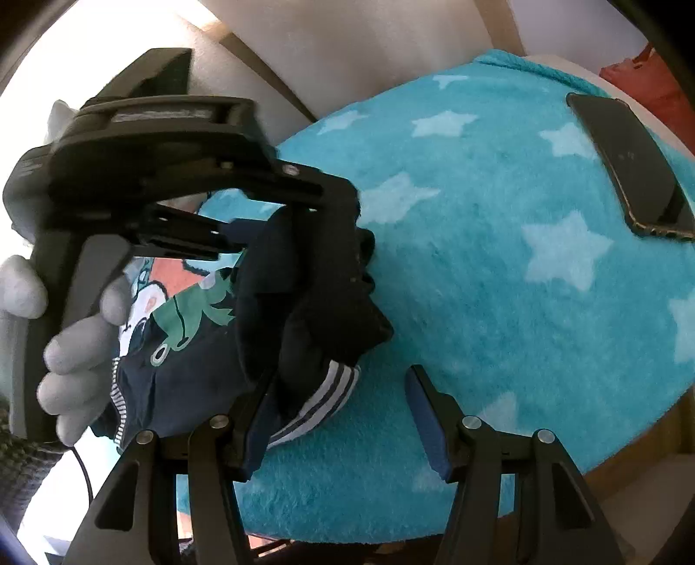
Distance of the blanket near [500, 304] from camera < 30 centimeters?
Yes
Give me the depth of the surface at [570, 334]. Give it in centimeters. A rough figure will do.
It's 9 centimeters away.
How long would a straight line from the surface at [385, 487] to the surface at [380, 373] be (centimeters)? A rough figure will do.
They're about 6 centimeters apart.
How far from the blanket near [500, 304] is the pants near [278, 313] (centimeters)? A rough figure will do.
I'd say 10 centimeters.
Guess how far the pants near [278, 313] is from the lens. Give it in centimeters. A rough figure will do.
I'd say 11 centimeters.
What distance is the surface at [519, 415] from the camera at (centimeters)? A rough figure will do.
9 centimeters or so.
does the surface at [485, 244] sit further than 30 centimeters away from the lens
No
